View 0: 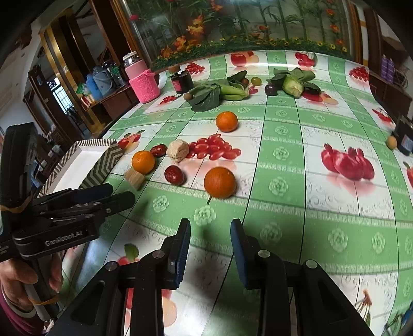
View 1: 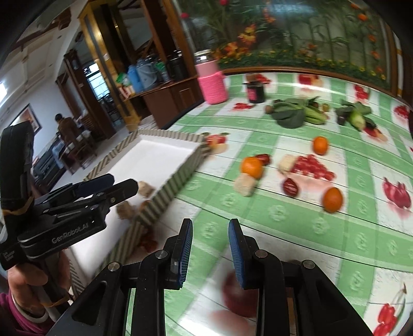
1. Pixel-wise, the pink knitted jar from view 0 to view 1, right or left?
right
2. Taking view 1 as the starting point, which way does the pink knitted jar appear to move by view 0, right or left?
left
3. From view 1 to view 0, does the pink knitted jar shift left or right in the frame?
left
